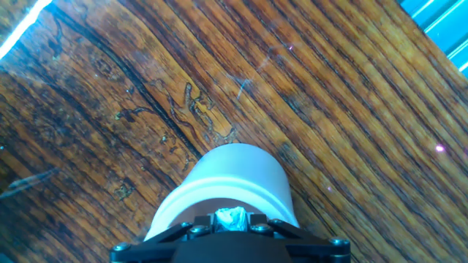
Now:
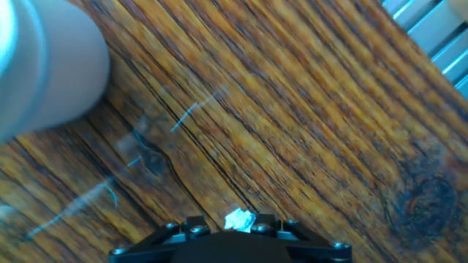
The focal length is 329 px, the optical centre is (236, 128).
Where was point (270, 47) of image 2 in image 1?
[430, 193]
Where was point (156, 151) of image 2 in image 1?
out of view
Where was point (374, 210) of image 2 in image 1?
out of view
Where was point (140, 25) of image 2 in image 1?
[319, 173]
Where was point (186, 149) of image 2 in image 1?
out of view
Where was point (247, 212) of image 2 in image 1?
out of view
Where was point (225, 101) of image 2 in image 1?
[386, 234]
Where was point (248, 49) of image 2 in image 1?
[410, 194]
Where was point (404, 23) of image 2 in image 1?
out of view
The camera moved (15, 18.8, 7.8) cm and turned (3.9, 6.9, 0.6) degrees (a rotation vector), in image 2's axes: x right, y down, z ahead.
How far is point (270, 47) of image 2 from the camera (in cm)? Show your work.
Same point in image 1: (430, 193)
Lens distortion: small
Without the rotation = (430, 193) rotated by (-3.9, -6.9, -0.6) degrees = (383, 210)
Shift in y = 210 - 47 = 163 px
Pixels from centre = 210 - 128 = 82 px
Depth = (focal length × move down - pixels from centre × move ahead) / shift = (329 × 18.8 - 82 × 7.8) / 163 = (6185.2 - 639.6) / 163 = 5545.6 / 163 = 34.0 cm
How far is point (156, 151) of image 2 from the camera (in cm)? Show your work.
Same point in image 1: out of view, so can't triangulate
Depth by eye ≈ 35.3 cm
